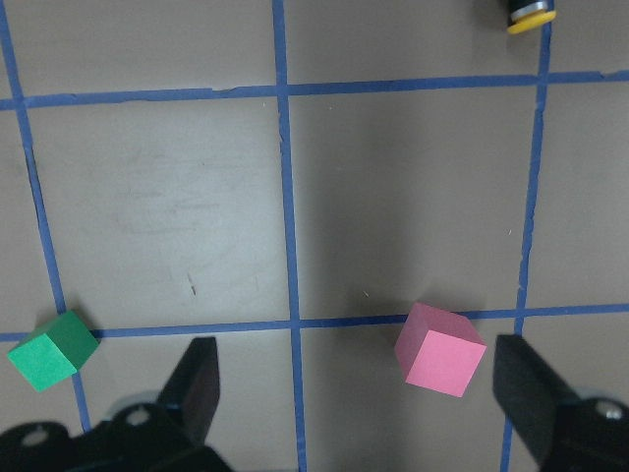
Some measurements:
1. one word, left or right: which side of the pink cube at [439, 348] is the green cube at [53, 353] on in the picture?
left
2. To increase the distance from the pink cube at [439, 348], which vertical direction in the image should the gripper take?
up
